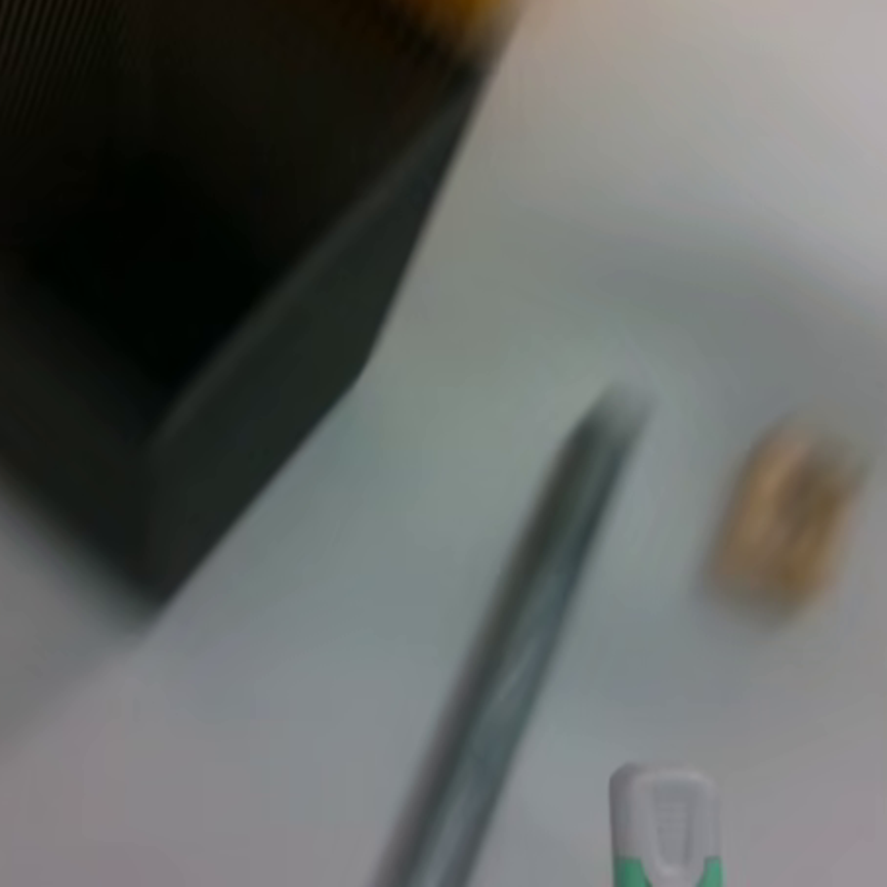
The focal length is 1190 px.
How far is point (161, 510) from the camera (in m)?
0.190
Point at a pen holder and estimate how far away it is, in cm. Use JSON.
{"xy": [143, 241], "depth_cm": 26.2}
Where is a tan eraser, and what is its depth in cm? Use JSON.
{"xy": [782, 518], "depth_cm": 26.2}
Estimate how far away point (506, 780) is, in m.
0.236
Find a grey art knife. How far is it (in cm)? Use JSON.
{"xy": [516, 633], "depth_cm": 24.2}
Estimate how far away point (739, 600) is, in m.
0.260
